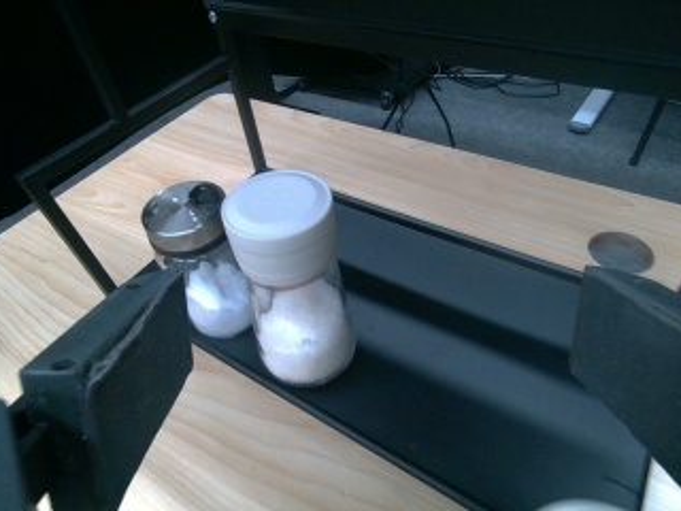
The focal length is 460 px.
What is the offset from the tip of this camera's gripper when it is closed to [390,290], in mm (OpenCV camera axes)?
(30, 20, 236)

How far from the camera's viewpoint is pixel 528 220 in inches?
15.90

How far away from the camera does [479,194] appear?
43.5 centimetres

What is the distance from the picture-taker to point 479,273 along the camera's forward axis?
35.2 centimetres

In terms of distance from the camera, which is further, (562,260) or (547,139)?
(547,139)

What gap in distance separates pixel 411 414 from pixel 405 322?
0.068 metres

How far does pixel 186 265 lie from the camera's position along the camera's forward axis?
27.6 centimetres

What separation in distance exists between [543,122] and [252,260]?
1733mm

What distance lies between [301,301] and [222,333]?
0.107 meters

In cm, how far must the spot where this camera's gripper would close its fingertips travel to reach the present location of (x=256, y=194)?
12.7

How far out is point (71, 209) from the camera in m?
0.476

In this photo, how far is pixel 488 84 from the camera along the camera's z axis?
6.386ft

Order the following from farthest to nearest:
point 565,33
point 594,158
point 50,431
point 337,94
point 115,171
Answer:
1. point 337,94
2. point 594,158
3. point 115,171
4. point 565,33
5. point 50,431

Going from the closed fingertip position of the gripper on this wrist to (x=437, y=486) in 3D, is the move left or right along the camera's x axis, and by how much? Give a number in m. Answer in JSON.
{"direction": "right", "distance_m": 0.045}

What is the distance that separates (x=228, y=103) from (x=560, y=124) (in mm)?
1438

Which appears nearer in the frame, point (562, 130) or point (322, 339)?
point (322, 339)

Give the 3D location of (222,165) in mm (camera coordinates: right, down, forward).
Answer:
(-130, -100, 510)

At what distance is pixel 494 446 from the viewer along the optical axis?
0.851 ft

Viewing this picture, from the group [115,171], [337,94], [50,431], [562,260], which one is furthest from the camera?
[337,94]

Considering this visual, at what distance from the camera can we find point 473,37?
0.252 metres

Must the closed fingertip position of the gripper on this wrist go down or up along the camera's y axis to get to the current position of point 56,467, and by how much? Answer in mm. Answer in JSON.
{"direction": "down", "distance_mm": 22}

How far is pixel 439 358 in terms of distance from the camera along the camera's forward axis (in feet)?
0.995

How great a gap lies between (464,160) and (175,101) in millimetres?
283

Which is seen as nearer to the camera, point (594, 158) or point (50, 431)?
point (50, 431)

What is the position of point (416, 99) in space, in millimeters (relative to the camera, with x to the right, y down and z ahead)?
(315, -653, 1934)

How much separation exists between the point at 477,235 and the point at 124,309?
0.357 metres

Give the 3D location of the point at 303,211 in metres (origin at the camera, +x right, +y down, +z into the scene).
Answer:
(-0.017, -0.020, 0.213)
